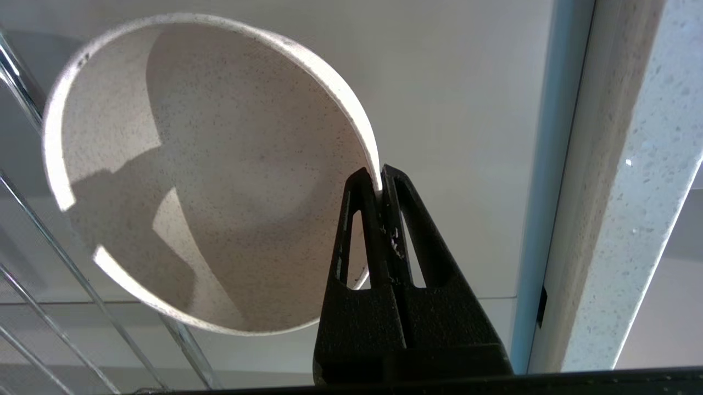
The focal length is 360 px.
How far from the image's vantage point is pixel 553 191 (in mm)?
217

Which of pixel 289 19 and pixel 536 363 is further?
pixel 536 363

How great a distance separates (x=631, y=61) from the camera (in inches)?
6.22

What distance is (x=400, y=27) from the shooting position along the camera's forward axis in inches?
6.84

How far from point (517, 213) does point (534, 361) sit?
0.550 feet

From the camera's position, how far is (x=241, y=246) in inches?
7.40

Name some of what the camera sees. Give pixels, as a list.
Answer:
- off-white bowl (208,175)

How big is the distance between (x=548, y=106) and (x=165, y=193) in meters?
0.20

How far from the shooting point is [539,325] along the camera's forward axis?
0.947 feet

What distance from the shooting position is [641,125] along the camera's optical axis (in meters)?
0.17

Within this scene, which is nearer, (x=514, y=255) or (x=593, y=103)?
(x=593, y=103)

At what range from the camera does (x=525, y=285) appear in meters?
0.27

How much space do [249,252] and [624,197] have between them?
20.7cm

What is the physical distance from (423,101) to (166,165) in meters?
0.14

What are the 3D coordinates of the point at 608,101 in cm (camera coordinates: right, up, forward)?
(12.6, 4.9, 17.2)

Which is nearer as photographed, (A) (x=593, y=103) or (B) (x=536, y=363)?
(A) (x=593, y=103)

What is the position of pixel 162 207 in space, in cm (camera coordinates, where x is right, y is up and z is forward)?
(-9.4, -0.3, 17.5)

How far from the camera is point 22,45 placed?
0.19 m
